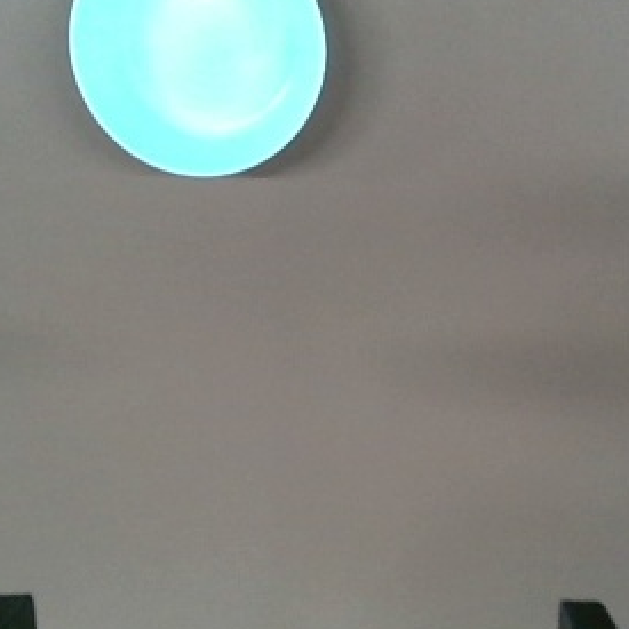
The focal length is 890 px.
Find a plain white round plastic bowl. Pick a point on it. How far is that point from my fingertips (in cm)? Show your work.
Where the fingertips would meet: at (306, 620), depth ≈ 16.4 cm
Plain white round plastic bowl: at (200, 53), depth ≈ 45.1 cm
Forward = object depth - fingertip depth = 45.1 - 16.4 = 28.7 cm
Right of the fingertips ≈ -7.3 cm
Down from the fingertips ≈ -18.5 cm
Distance = sqrt(forward^2 + right^2 + down^2) = sqrt(28.7^2 + (-7.3)^2 + (-18.5)^2) = 34.9 cm
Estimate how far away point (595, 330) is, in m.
0.498
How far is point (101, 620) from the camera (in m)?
0.562
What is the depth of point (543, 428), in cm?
51.7
